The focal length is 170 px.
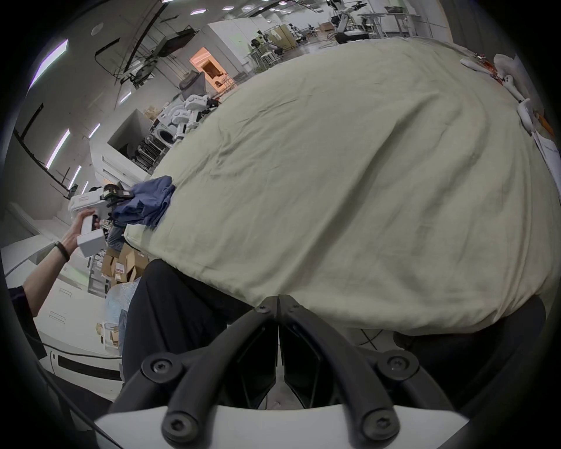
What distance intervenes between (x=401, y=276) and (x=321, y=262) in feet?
0.22

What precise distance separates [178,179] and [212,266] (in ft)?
1.17

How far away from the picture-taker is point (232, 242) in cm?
19.7

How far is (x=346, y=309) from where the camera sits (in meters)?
0.11

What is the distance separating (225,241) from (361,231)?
0.520 feet

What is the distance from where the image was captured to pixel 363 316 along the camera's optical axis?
0.329 feet

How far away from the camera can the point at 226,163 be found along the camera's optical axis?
0.29 m

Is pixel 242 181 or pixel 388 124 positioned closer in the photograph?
pixel 388 124

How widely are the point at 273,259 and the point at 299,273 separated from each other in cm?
3.1

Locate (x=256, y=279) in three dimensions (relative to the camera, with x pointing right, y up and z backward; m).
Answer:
(-0.025, -0.055, -0.160)

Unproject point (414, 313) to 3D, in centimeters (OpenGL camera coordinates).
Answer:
(9.4, -6.2, -8.0)

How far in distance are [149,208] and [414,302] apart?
21.19 inches

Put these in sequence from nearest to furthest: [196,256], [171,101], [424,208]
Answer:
1. [424,208]
2. [196,256]
3. [171,101]

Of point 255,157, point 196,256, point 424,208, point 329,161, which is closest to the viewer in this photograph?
point 424,208

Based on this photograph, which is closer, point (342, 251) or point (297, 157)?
point (342, 251)

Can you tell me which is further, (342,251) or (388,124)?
(388,124)

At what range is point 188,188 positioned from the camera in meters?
0.34

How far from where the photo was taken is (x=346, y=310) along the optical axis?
0.11 metres

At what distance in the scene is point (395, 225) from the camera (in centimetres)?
11.2

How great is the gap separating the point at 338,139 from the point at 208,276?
9.36 inches

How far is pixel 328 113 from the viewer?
214 millimetres

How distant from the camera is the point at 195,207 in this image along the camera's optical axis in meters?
0.28

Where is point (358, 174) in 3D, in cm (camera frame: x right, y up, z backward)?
(7.6, 4.9, -14.6)
